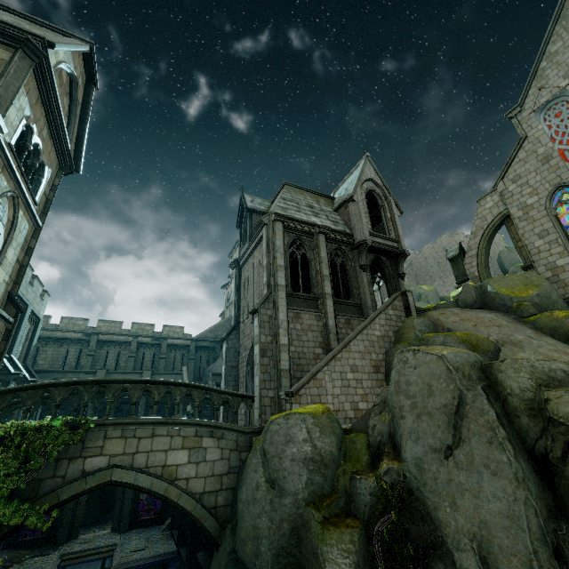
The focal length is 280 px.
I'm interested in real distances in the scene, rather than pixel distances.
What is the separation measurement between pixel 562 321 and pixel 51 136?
25329 mm

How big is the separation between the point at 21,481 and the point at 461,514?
10327mm

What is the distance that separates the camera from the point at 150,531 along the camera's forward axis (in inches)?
779

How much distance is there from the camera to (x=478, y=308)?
55.2ft

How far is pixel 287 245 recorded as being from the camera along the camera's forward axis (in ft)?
61.4

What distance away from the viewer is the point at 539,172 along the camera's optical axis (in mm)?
18938

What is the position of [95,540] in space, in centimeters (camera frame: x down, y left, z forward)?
(1683, 1244, 1873)

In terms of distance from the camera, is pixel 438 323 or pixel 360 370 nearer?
pixel 360 370

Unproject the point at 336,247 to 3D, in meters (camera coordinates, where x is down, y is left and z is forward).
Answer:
(-2.69, -3.79, 20.75)

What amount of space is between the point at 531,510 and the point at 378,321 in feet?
35.7

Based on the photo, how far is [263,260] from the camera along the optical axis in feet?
58.2

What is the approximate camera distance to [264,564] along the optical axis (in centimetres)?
719

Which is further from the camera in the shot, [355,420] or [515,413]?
[355,420]

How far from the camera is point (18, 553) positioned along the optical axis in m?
16.8

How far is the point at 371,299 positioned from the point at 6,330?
758 inches

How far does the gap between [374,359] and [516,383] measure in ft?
28.3

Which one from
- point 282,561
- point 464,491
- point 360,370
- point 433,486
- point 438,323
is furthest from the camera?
point 438,323

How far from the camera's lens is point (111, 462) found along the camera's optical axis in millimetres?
8289

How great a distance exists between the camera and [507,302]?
16.3 m

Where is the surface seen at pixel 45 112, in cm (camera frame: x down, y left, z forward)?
(-733, 1017, 1212)

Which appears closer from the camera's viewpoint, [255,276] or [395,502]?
[395,502]

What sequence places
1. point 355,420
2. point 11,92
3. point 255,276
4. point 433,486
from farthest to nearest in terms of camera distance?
point 255,276 > point 355,420 > point 11,92 > point 433,486

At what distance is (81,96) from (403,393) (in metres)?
20.4
